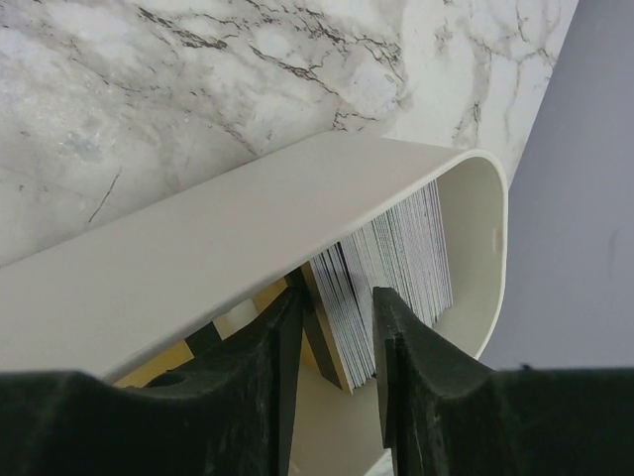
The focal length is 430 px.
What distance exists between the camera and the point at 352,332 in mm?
172

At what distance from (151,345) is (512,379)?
76 mm

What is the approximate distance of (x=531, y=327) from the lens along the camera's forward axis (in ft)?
1.089

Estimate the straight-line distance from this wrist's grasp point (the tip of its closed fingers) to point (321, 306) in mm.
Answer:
12

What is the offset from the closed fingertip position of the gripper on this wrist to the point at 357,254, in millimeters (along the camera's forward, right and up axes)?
(7, 7, 13)

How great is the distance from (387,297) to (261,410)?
5.8 cm

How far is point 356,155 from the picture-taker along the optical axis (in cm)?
16.1

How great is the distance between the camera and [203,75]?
6.24 inches

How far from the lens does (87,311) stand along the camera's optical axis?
105 millimetres

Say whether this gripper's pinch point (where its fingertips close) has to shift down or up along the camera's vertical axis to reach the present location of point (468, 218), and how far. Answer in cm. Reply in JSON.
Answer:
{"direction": "up", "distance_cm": 2.8}

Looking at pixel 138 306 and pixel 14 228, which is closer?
pixel 138 306

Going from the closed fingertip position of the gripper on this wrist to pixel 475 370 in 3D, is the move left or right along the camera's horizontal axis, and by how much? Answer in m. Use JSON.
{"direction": "right", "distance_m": 0.021}

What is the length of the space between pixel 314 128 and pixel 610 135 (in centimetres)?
26.2

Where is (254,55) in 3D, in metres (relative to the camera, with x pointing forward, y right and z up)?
(0.168, -0.024, 0.070)

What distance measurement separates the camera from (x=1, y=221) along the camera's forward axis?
5.27 inches

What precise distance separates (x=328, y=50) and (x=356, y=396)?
0.151 meters

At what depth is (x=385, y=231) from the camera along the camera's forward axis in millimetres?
160

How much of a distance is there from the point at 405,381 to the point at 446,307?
0.472 ft

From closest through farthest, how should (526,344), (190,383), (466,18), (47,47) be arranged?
1. (190,383)
2. (47,47)
3. (466,18)
4. (526,344)

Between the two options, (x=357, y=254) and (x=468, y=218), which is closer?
(x=357, y=254)

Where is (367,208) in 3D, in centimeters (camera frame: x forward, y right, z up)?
(12.1, 1.4, 0.8)

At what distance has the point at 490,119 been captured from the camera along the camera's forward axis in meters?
0.288

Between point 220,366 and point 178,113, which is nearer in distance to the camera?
point 220,366

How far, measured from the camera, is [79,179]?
0.143 meters

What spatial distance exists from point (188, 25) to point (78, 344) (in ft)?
0.361

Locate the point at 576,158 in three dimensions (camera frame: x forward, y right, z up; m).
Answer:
(0.331, 0.212, 0.065)

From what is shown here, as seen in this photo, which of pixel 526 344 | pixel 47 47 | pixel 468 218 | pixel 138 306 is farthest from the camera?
pixel 526 344
